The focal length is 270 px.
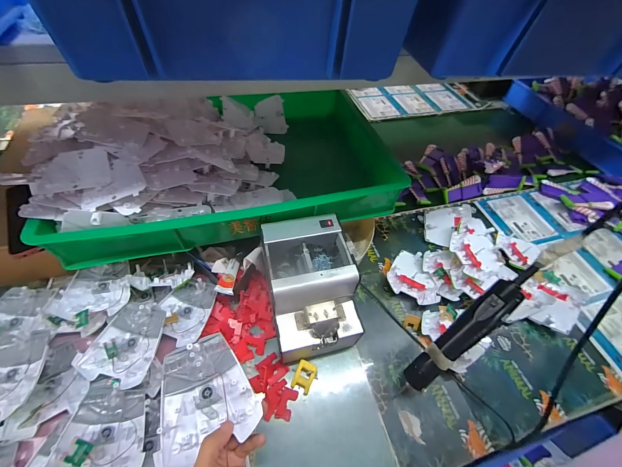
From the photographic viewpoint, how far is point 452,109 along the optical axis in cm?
95.9

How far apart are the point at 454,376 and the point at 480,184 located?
48.8 cm

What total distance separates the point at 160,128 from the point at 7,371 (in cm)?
40.1

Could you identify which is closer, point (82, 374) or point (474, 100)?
point (82, 374)

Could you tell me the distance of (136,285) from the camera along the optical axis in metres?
0.445

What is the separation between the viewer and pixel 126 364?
0.391m

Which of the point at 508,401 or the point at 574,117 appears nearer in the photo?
the point at 508,401

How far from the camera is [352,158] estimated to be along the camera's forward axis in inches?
22.25

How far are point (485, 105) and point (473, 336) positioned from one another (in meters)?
0.989

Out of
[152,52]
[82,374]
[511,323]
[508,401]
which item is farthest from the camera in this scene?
[511,323]

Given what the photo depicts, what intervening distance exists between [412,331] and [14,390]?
0.579 m

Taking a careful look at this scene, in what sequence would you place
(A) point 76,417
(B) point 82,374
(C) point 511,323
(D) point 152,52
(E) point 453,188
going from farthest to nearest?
(E) point 453,188
(C) point 511,323
(B) point 82,374
(A) point 76,417
(D) point 152,52

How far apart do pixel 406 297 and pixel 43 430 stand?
1.904 feet

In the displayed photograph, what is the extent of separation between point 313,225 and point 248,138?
0.886ft

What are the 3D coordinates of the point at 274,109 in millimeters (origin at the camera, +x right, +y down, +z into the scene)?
(-84, -288, 626)

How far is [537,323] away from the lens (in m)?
0.495

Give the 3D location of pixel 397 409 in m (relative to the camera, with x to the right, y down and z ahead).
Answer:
(0.131, 0.267, 0.411)

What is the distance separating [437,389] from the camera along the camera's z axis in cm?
42.8

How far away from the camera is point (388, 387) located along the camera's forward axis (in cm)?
42.6

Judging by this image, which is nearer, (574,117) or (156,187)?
(156,187)

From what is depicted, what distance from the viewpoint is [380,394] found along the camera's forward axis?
1.379ft

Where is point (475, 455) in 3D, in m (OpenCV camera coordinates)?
(0.232, 0.312, 0.381)

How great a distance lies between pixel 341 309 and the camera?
1.343 feet
